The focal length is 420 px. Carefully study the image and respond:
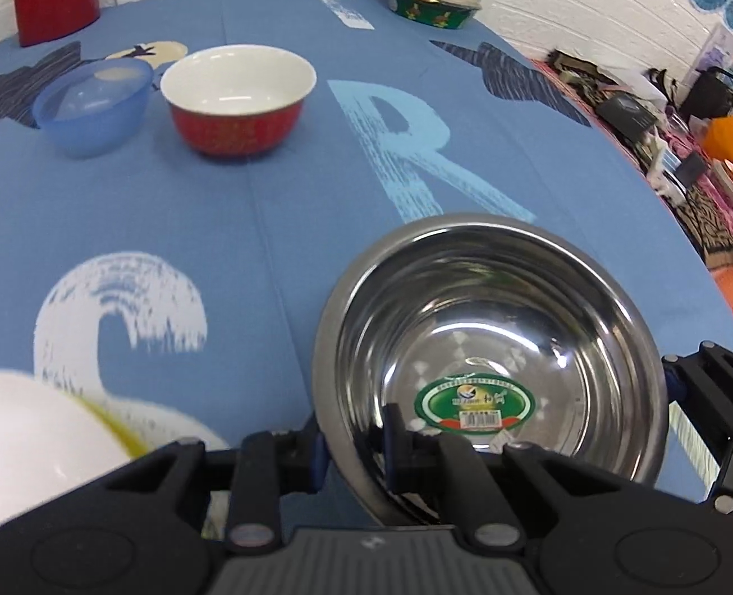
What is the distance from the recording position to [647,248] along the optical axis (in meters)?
0.33

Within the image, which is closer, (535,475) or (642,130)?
(535,475)

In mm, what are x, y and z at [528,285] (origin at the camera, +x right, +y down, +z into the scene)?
(74, -6, 182)

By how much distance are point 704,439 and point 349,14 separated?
2.056 feet

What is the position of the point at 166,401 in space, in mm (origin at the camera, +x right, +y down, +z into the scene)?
(-93, 47, 174)

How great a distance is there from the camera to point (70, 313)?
0.18 meters

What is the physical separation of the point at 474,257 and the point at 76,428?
174 millimetres

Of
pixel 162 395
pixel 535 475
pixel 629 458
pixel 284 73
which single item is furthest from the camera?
pixel 284 73

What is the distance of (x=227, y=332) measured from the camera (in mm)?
201

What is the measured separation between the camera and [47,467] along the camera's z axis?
0.390 ft

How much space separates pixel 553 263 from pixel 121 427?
0.21m

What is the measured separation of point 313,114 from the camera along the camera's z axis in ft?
1.06

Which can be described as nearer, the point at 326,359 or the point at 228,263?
the point at 326,359

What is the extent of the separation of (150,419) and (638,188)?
499 millimetres

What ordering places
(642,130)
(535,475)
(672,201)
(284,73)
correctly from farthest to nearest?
(642,130) > (672,201) > (284,73) > (535,475)

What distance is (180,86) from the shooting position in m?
0.25

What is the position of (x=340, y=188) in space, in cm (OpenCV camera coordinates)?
(-1.7, -7.4, 27.5)

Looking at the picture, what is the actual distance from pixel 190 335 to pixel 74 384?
67mm

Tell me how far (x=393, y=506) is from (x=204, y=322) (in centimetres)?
13.5

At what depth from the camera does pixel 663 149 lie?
645mm

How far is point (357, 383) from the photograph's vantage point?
5.84 inches

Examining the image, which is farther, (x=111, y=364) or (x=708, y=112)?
(x=708, y=112)

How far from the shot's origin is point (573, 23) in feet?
2.36
